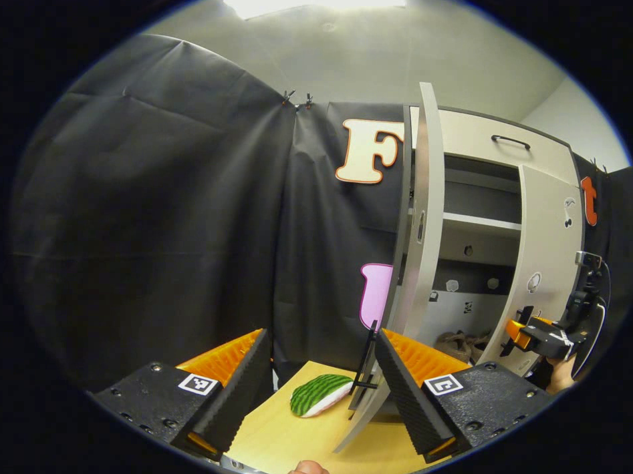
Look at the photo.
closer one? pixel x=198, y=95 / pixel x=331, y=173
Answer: pixel x=198, y=95
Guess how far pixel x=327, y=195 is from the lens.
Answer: approx. 0.687 meters
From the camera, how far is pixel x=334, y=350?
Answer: approx. 0.680 meters
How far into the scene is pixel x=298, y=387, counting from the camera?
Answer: approx. 0.480 meters
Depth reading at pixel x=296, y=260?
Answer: approx. 0.714 meters
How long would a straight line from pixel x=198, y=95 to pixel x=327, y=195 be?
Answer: approx. 0.530 meters
